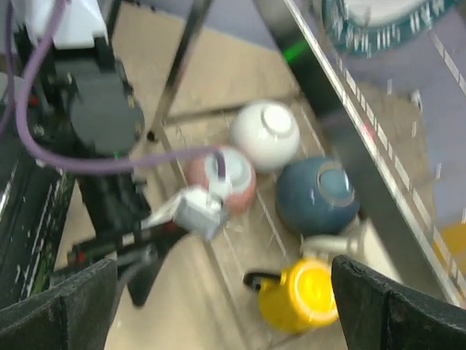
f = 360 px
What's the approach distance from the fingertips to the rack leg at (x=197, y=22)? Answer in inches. 12.6 inches
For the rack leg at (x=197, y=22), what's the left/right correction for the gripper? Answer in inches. left 1.0 inches
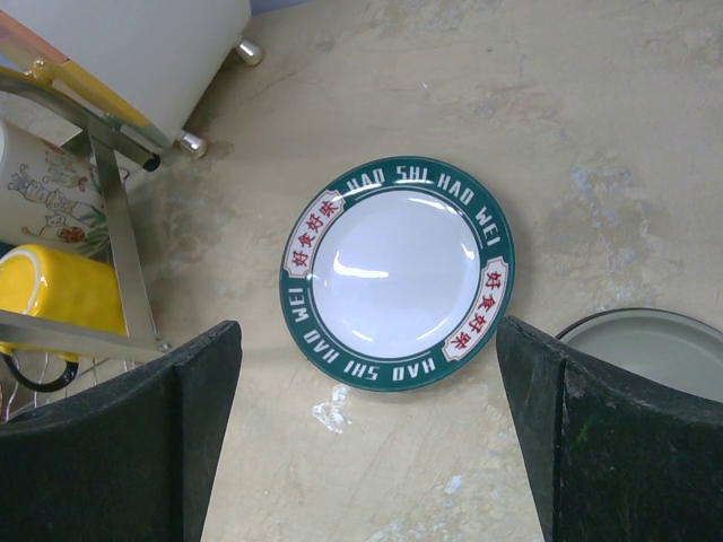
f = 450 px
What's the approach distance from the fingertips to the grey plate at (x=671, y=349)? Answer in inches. 2.4 inches
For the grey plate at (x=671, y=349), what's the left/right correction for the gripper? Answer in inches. right 7.8 inches
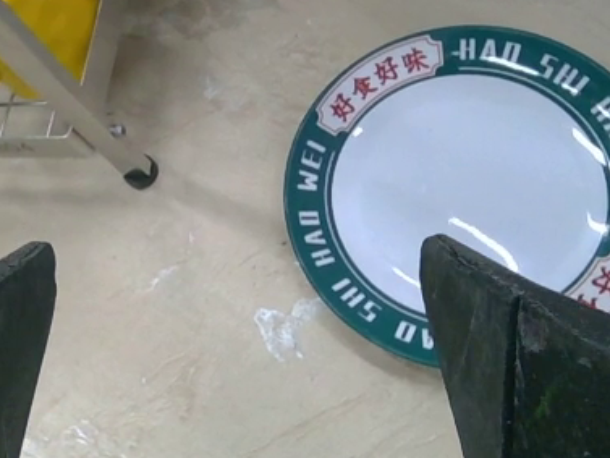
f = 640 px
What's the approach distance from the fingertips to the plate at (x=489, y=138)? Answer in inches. 6.5 inches
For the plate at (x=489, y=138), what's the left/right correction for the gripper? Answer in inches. right 5.7 inches
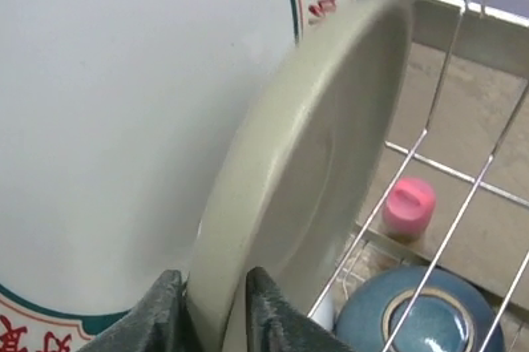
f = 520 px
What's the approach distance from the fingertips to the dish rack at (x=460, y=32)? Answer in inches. 5.0 inches
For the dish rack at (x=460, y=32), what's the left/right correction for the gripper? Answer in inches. right 4.3 inches
